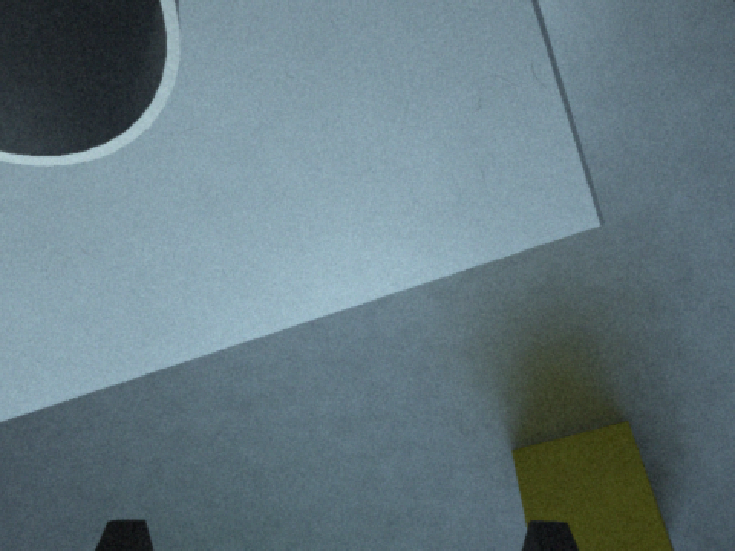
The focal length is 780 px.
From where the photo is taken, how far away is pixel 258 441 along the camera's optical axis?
4.975 feet

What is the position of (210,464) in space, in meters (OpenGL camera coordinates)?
(-0.316, -0.380, -1.567)

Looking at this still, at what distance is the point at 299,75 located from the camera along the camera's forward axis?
268 mm

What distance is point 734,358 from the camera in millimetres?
1388

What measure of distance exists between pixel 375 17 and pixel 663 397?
135.5 cm

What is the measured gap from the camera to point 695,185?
3.665 feet

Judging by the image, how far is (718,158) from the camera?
3.560 feet

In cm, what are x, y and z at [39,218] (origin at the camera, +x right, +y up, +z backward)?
(-13.1, 2.3, -30.7)

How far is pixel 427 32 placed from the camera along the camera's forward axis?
260mm

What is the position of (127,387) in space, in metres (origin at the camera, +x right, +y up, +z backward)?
(-0.429, -0.201, -1.388)

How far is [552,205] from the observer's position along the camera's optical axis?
313 millimetres

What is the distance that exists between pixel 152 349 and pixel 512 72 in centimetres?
20.6

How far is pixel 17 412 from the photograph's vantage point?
0.40 metres

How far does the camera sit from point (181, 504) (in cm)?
167.0

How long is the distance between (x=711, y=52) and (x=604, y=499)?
80.8 cm
